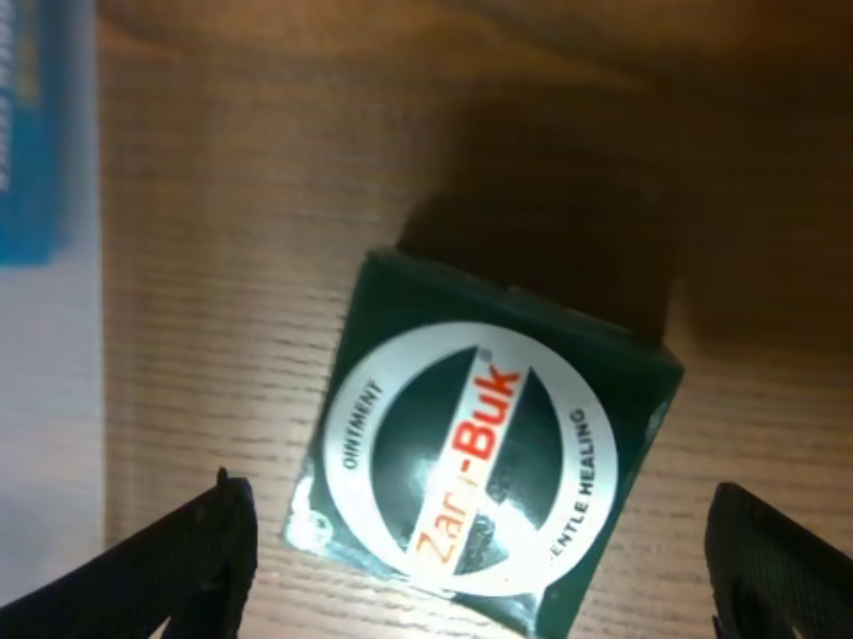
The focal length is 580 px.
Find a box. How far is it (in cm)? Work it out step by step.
Position in the image: (498, 396)
Endpoints: (329, 389), (622, 500)
Size in the image = sqrt((622 - 329)^2 + (500 - 389)^2) = 313 px
Actual size ≈ 5.5 cm
Depth = focal length * actual size / size in the image = 580 * 5.5 / 313 = 10.2 cm
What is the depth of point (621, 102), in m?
0.117
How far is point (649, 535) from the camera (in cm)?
13.5
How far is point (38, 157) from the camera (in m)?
0.121
